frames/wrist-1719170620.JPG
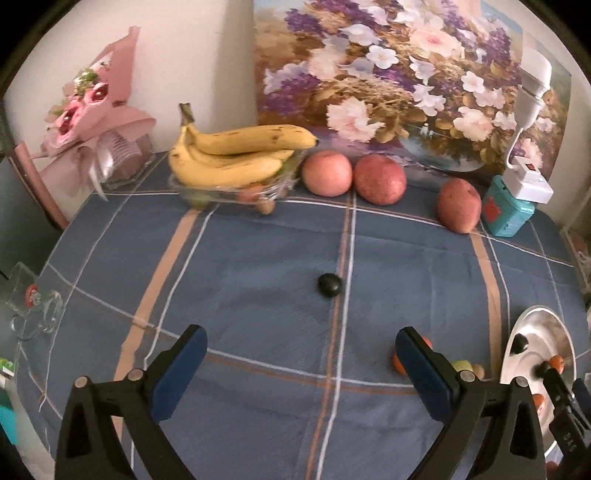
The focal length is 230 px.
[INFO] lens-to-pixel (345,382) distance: 18.8 cm.
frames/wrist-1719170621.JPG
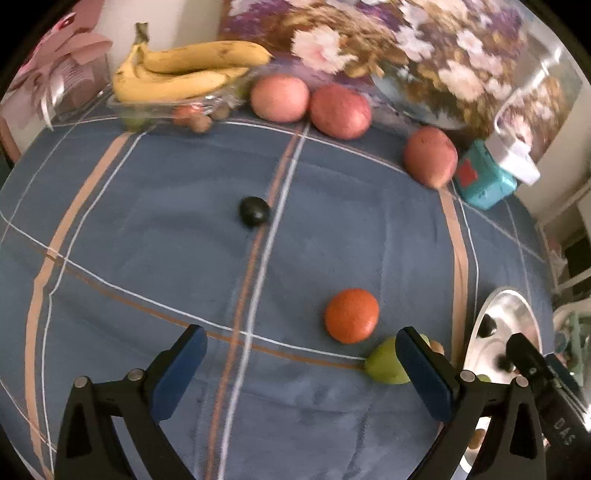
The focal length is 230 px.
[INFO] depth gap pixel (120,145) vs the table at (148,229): 2.9 cm.
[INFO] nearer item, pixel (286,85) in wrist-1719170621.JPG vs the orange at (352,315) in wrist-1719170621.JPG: The orange at (352,315) in wrist-1719170621.JPG.
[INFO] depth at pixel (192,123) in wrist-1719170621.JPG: 20.1 cm.
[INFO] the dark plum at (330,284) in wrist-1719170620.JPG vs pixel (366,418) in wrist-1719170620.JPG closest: Pixel (366,418) in wrist-1719170620.JPG.
